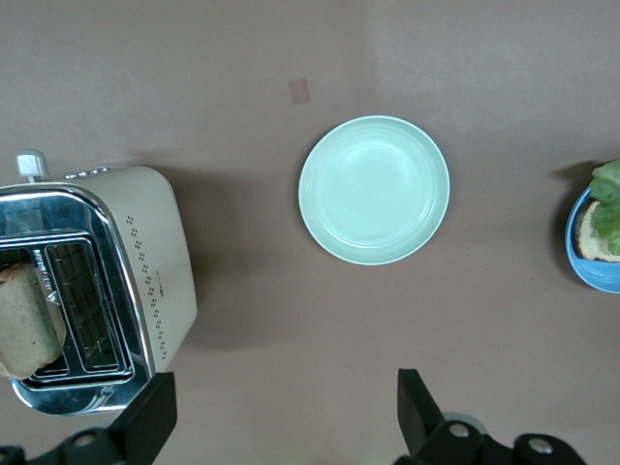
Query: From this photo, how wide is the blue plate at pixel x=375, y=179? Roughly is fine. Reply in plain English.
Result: Maybe 20cm.
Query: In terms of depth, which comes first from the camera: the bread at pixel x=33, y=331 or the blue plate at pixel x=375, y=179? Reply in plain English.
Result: Going with the bread.
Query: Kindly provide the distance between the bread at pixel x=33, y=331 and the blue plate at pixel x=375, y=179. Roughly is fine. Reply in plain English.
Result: Straight line: 42cm.
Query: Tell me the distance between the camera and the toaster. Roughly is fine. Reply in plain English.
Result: I'd estimate 34cm.
